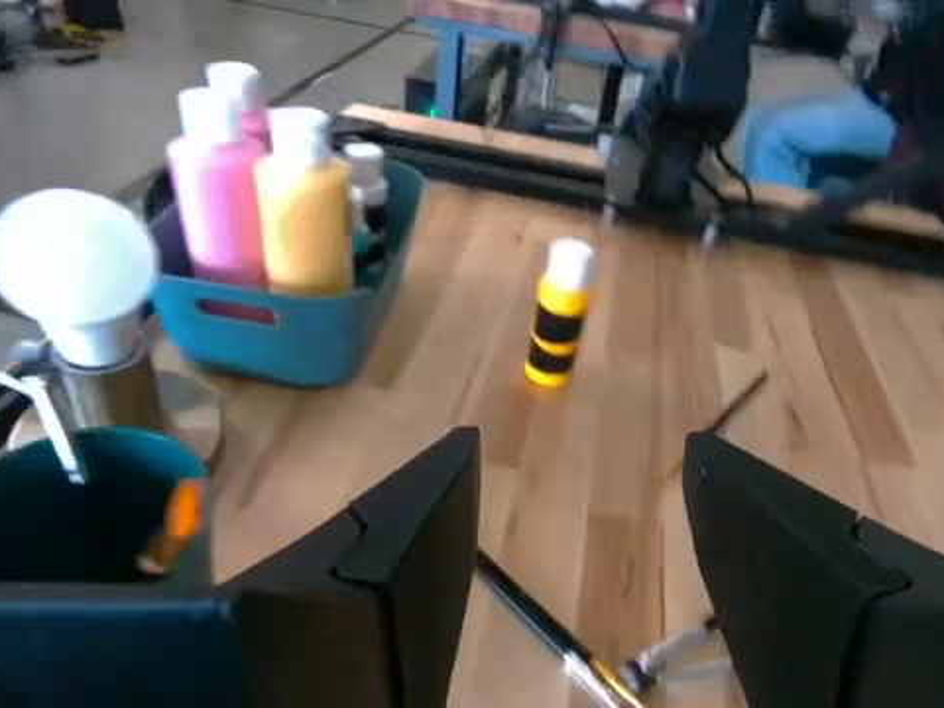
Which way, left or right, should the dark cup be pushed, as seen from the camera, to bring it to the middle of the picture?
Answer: right
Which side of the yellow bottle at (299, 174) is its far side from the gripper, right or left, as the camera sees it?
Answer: left
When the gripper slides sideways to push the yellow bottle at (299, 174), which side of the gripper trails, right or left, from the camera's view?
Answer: right
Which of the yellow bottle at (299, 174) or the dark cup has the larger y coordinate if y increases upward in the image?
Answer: the yellow bottle
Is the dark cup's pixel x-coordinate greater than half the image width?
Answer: no
